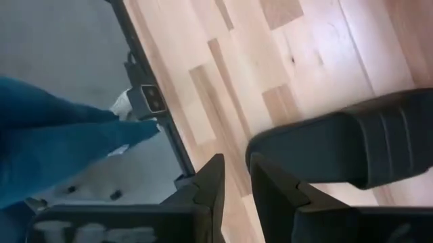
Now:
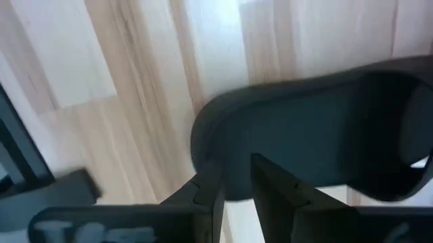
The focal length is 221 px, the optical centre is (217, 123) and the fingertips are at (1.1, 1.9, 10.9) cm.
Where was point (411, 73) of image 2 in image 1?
[352, 113]
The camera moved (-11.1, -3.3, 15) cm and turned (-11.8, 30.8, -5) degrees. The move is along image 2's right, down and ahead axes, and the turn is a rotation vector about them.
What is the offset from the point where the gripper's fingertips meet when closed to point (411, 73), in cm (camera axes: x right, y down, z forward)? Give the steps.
Same point in image 1: (352, 113)
Lens distortion: small
With the camera's turn undone = (352, 113) rotated by (11.8, -30.8, 5) degrees = (223, 76)
Shift in x = 223 - 411 = -188 px
Pixels from centre = 223 - 217 = 6 px
Depth = (focal length × move right - pixels from centre × move ahead) / shift = (221 × (-11.1) - 6 × 15) / (-188) = (-2453.1 - 90) / (-188) = -2543.1 / (-188) = 13.5 cm
Right of the camera ≈ 12.0 cm
Down from the camera ≈ -3.1 cm
Offset = (right, down, depth) - fingertips = (12.0, -3.1, 13.5) - (1.1, 1.9, 10.9) = (10.9, -5.0, 2.6) cm
Would closing now pinch that exact spot? no
